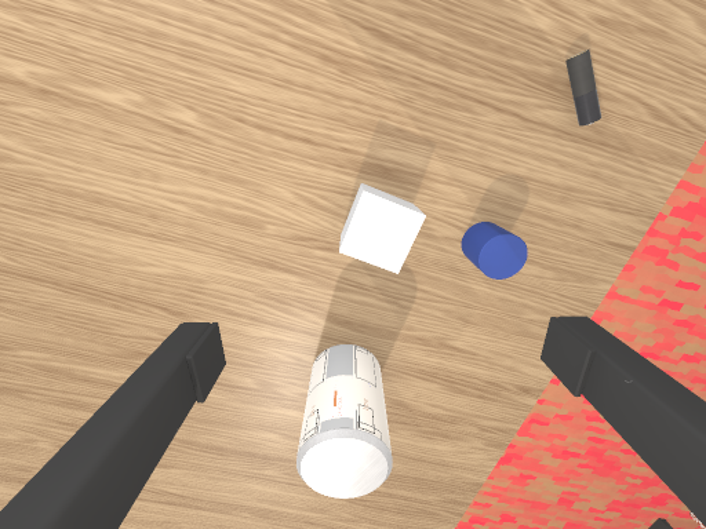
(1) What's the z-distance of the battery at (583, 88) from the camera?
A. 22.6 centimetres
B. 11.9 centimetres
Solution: A
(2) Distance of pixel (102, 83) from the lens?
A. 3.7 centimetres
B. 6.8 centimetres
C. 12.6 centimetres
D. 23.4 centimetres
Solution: D
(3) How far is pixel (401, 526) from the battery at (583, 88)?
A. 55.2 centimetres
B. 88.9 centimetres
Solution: A
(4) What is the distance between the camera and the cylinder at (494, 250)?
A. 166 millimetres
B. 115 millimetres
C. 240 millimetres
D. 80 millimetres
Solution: C
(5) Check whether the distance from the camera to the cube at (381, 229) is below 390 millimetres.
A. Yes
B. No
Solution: A
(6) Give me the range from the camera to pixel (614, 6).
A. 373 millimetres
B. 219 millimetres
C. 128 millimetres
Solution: B
